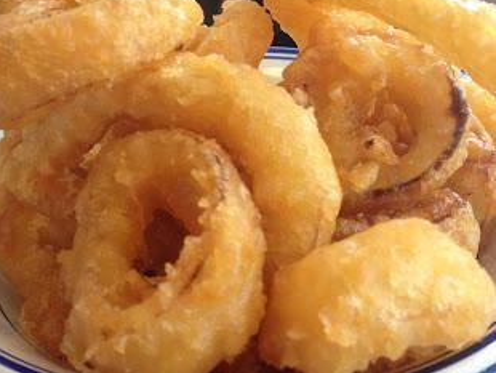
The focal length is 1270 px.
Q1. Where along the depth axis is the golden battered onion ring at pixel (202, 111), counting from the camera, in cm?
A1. Its depth is about 37.2 cm.

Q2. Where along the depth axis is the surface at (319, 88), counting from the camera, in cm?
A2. Its depth is about 40.8 cm.

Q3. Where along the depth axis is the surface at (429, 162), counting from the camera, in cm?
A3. Its depth is about 38.5 cm.

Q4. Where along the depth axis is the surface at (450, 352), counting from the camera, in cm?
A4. Its depth is about 34.7 cm.

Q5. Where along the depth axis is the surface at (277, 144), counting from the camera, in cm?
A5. Its depth is about 36.3 cm.

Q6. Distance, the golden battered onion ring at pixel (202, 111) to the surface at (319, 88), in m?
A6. Roughly 0.053 m in a straight line.

